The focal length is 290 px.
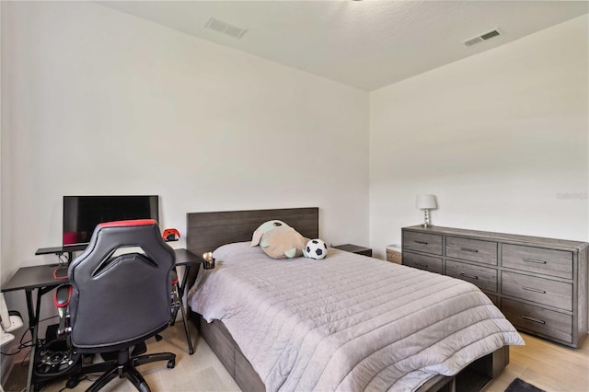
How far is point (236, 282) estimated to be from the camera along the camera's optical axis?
2131 mm

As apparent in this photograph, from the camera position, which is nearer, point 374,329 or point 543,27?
point 374,329

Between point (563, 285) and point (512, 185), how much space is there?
109cm

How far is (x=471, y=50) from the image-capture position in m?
3.17

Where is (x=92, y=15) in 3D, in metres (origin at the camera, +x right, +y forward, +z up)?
(-1.71, 2.41, 1.53)

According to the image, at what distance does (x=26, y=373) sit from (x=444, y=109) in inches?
187

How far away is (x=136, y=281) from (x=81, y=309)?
0.29 m

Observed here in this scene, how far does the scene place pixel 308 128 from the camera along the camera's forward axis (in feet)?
12.6

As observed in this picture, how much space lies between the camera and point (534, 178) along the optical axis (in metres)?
2.90

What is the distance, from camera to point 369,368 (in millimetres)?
1258

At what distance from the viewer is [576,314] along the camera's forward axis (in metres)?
2.33

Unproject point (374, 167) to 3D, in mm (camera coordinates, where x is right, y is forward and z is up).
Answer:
(1256, 4508, 443)

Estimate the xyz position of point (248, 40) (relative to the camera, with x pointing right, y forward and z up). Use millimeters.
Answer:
(-477, 2994, 1625)

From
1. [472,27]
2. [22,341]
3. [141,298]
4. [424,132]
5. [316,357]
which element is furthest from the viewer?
[424,132]

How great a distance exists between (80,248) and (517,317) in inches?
152

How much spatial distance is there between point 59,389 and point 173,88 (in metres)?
2.53

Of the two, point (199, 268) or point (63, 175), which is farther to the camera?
point (199, 268)

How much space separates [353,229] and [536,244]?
7.24 ft

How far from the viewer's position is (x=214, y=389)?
1904 mm

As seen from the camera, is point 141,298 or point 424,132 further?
point 424,132

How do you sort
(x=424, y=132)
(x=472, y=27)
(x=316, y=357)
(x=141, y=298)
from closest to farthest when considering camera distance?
(x=316, y=357)
(x=141, y=298)
(x=472, y=27)
(x=424, y=132)

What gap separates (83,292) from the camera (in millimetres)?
1548

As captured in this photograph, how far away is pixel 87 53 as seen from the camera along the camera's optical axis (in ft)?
7.88
